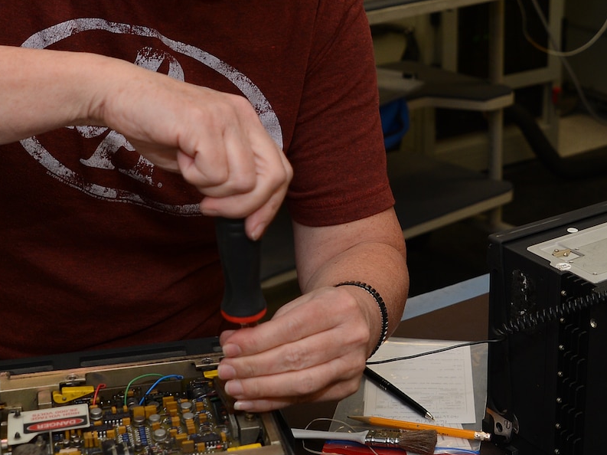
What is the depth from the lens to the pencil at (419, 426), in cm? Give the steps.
Edges: (351, 418), (487, 437)
Real size across the line of sight ≈ 13.3 cm
Apparent size = √((487 - 351)² + (437 - 418)²) = 137 px
Focal length ≈ 1110 px
Depth = focal length × real size / apparent size = 1110 × 13.3 / 137 = 107.8 cm
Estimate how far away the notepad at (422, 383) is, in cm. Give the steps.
Edges: (364, 386), (473, 386)
Real size across the line of sight ≈ 11.6 cm
Apparent size = 473 - 364 = 109 px
Depth = focal length × real size / apparent size = 1110 × 11.6 / 109 = 118.1 cm
